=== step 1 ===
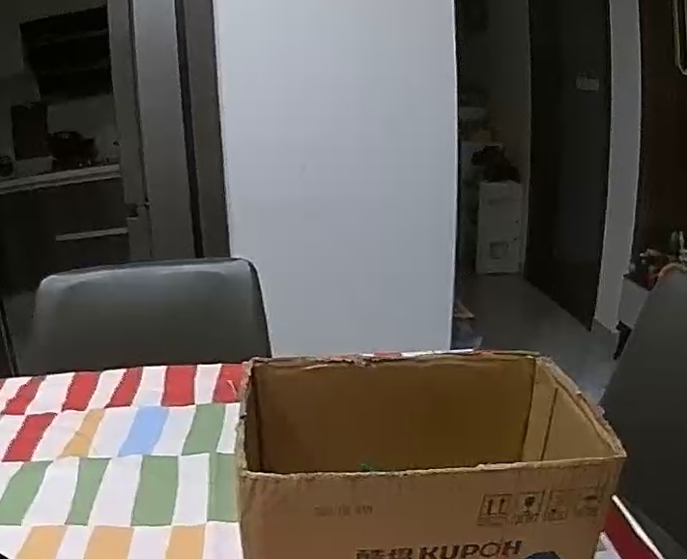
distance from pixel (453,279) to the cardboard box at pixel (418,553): 1.34 m.
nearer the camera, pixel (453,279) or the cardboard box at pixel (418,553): The cardboard box at pixel (418,553).
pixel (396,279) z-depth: 1.61 m.
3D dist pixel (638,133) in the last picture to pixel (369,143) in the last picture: 1.56 m.
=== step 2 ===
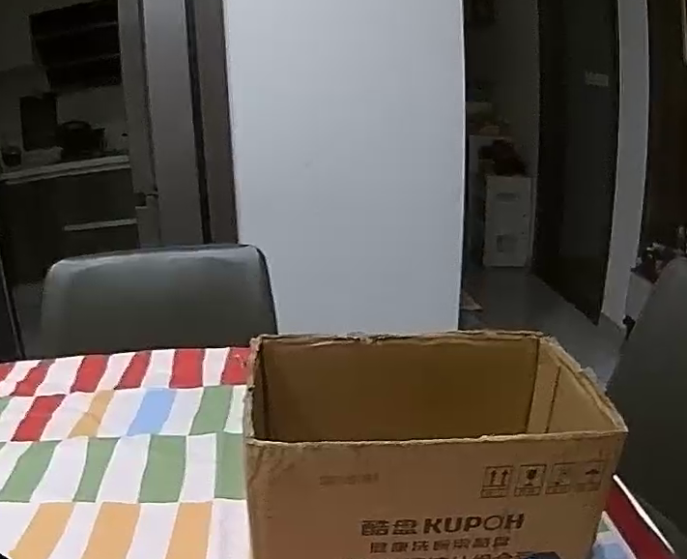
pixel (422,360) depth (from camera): 0.46 m.
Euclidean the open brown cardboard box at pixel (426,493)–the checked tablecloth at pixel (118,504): 0.30 m.
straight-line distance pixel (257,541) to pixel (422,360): 0.19 m.
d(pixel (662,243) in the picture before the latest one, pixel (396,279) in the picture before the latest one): 1.59 m.
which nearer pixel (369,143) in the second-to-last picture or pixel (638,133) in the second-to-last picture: Pixel (369,143) in the second-to-last picture.
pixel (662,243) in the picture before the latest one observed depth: 2.46 m.
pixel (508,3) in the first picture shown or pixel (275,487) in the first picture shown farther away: Pixel (508,3) in the first picture shown.
